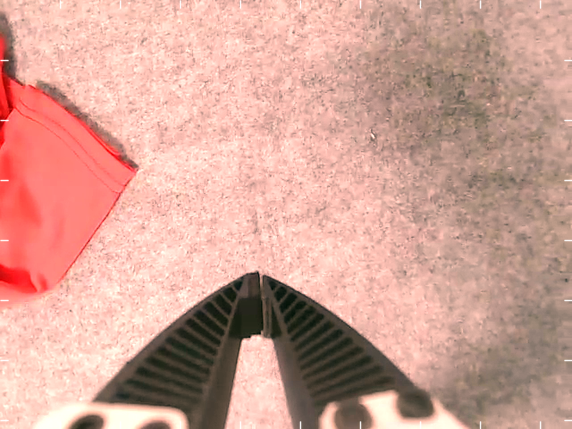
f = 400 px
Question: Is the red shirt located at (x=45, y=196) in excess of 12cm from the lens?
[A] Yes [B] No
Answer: A

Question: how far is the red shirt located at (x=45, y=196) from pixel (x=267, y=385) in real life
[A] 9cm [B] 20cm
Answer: B

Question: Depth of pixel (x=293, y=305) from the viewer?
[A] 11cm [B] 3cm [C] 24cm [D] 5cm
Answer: A

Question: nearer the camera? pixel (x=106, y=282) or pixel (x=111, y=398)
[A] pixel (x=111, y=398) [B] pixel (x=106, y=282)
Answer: A

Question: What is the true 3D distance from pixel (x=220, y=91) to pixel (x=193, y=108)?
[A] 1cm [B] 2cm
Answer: B

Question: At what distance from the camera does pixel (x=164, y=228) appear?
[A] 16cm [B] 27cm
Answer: B

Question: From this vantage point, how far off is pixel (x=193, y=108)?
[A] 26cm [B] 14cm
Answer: A

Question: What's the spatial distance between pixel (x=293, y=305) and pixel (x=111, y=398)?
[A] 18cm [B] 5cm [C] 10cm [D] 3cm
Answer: B

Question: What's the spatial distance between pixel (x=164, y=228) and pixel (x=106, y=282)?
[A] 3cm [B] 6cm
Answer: B

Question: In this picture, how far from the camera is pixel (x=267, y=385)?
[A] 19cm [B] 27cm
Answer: B

